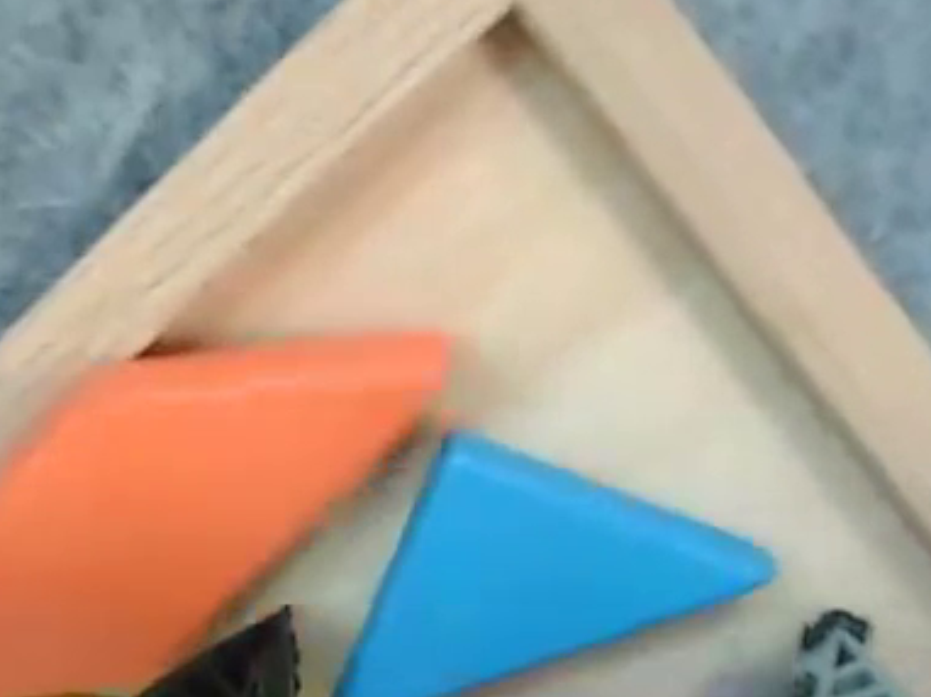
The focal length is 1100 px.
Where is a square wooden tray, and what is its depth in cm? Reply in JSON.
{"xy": [254, 174], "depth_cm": 9.7}
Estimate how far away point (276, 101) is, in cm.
9.6
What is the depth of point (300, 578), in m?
0.12
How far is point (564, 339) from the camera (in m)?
0.11
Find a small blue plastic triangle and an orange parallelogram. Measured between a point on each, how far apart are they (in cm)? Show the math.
Small blue plastic triangle: pixel (520, 573), depth ≈ 10.7 cm
Orange parallelogram: pixel (132, 515), depth ≈ 10.7 cm
Difference across the image ≈ 3.8 cm
Depth difference = 10.7 − 10.7 = 0.0 cm
Straight-line distance = √(difference across the image² + depth difference²) = √(3.8² + 0.0²) = 3.8 cm
